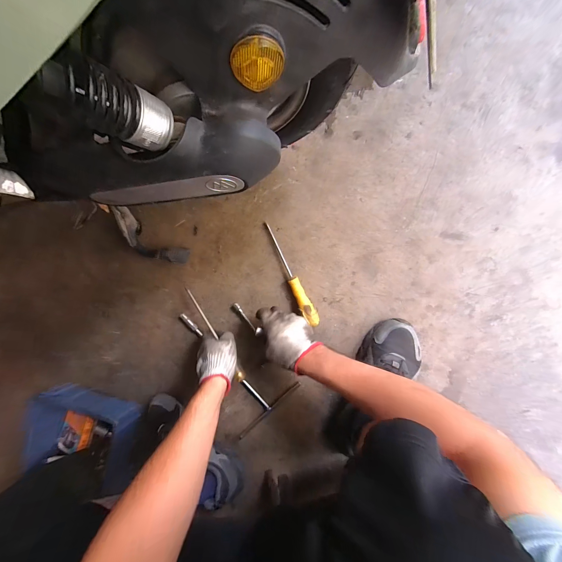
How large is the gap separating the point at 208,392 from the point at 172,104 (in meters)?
0.400

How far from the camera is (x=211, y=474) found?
51.3 centimetres

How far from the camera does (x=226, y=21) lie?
0.609 ft

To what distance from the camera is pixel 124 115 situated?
21.5cm

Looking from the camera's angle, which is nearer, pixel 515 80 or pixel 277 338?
pixel 277 338

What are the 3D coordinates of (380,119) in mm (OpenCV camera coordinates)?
(208, -336, 517)

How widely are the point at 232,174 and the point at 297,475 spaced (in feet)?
2.051

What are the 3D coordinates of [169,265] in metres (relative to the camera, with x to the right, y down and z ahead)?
(-0.263, -0.037, 0.587)

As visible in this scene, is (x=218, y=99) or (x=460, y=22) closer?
(x=218, y=99)

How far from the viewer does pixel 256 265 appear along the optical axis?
0.565 meters

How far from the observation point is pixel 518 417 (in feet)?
1.620

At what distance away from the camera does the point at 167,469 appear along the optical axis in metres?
0.308

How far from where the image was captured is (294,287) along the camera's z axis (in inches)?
20.64

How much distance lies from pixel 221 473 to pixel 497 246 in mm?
724

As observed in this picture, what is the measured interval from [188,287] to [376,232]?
0.441 m

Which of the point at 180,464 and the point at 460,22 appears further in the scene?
the point at 460,22

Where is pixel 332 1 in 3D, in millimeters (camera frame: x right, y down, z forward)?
(40, -216, 192)

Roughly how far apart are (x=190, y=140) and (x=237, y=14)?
0.105 meters

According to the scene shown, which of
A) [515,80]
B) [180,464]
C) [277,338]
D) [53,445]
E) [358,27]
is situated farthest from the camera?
[53,445]

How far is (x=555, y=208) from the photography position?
474mm

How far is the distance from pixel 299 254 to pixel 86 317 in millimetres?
553

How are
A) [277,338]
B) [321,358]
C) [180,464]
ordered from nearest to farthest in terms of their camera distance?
1. [180,464]
2. [321,358]
3. [277,338]

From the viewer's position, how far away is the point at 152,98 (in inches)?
9.01
